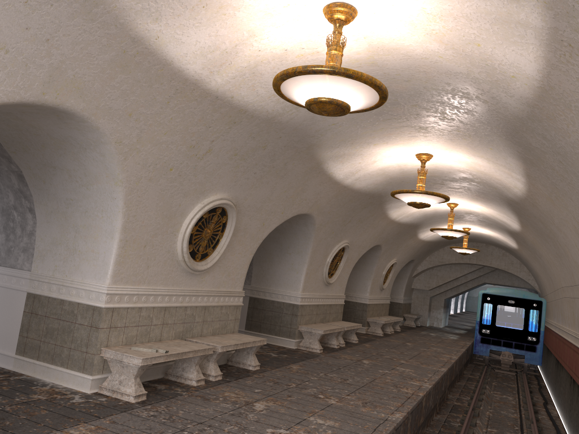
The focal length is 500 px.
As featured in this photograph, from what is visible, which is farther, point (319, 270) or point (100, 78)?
point (319, 270)

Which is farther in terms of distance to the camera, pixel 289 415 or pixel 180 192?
pixel 180 192

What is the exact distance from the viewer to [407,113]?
684 cm

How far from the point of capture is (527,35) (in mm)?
3649

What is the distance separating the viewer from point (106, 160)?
5403 mm

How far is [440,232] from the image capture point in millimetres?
12934

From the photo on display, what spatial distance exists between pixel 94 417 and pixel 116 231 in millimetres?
2037

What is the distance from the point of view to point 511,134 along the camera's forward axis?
6044mm

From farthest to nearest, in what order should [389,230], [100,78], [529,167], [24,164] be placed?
[389,230] → [529,167] → [24,164] → [100,78]

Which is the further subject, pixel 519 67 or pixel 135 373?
pixel 135 373

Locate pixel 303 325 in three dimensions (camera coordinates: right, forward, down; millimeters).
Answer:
(328, 11417, 2478)

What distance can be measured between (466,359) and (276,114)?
13.0 metres

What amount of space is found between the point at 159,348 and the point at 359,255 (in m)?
8.93

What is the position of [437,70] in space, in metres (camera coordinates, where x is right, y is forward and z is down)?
(1.54, 5.22, -1.53)

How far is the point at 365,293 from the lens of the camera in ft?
55.0

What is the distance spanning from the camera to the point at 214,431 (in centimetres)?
501

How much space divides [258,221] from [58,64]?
4.80 meters

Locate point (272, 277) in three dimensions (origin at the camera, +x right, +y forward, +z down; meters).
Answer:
(-0.40, 11.63, 1.41)

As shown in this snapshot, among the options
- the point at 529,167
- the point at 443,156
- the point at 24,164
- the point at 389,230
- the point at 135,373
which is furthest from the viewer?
the point at 389,230

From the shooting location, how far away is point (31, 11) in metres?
3.67

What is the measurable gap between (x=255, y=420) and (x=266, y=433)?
0.39 metres

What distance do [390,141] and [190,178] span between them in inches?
135

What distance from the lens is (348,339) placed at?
45.1ft
